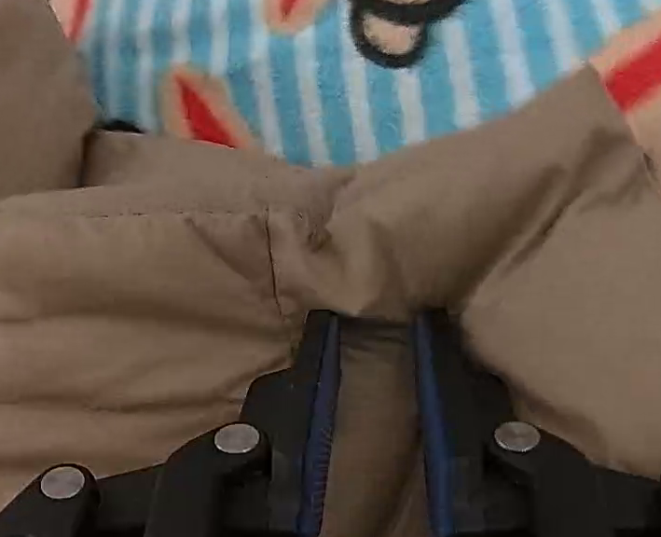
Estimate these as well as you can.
From this vantage point, how far off is the spot at pixel <270, 473>?
A) 56mm
B) 80mm
C) 116mm
D) 39mm
Answer: B
depth of the spot at pixel <488, 461>
A) 81mm
B) 50mm
Answer: A
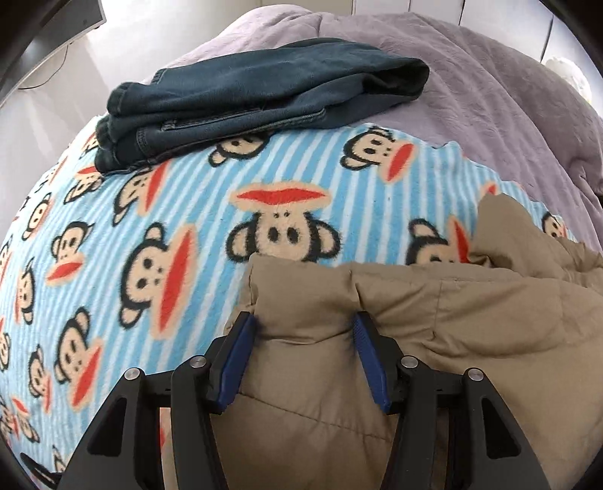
From this vantage point, how far off is the spot at pixel <242, 226>?
A) 325mm
B) 685mm
C) 154mm
Answer: C
depth of the spot at pixel <364, 131>
A) 116mm
B) 214mm
Answer: B
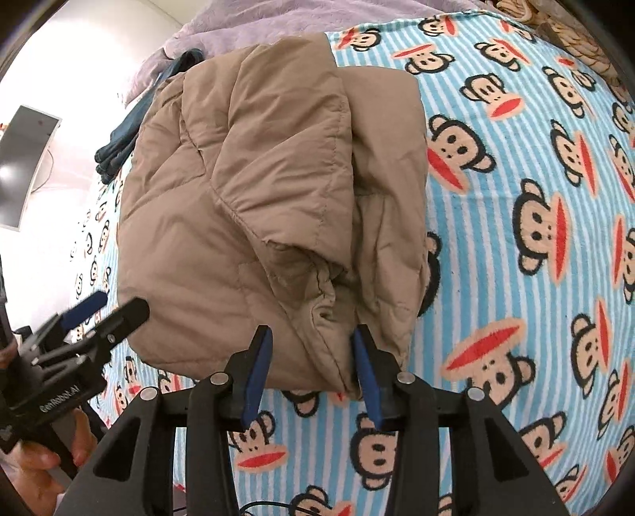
From this vantage point, how far off is the spot at pixel <152, 416>?
A) 52mm
B) 174mm
C) 95mm
D) 29mm
Answer: A
depth of the spot at pixel <350, 289>
A) 240mm
B) 128mm
Answer: B
